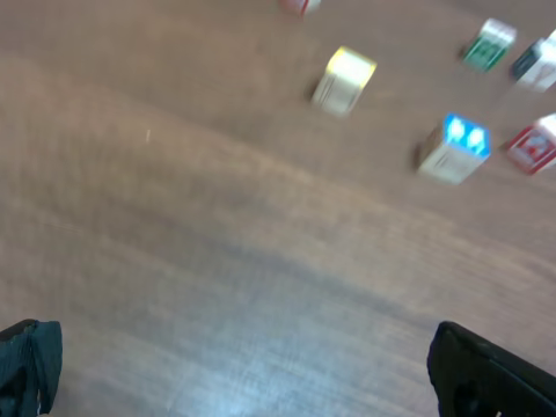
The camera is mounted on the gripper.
Move the jaws to point at the red-faced cube located at (551, 137): how far each way (inches)? A rough figure will do. Spell it out.

right: nine inches and up: zero inches

Is the red-faced cube located at (551, 137) beyond where the jaws end up after a 4.7 inches advance along their pointing direction? True or false?

true

Is the blue-faced cube located at (454, 151) further left than the gripper is? True or false?

false

Lateral shift needed to align the end effector with the green-faced cube located at (492, 42) (inches)? A rough figure will do. Spell it out.

right: ten inches

After a 15 inches push forward along its pointing axis, is the end effector still shy of the blue-faced cube located at (454, 151)? True or false?

false

Along the approach vector, what's the offset from the TCP to the green-faced cube located at (492, 42) (inches)? A rough figure will do. Spell it out.

thirteen inches

To aim the TCP right at the green-faced cube located at (492, 42), is that up or down in the image?

up

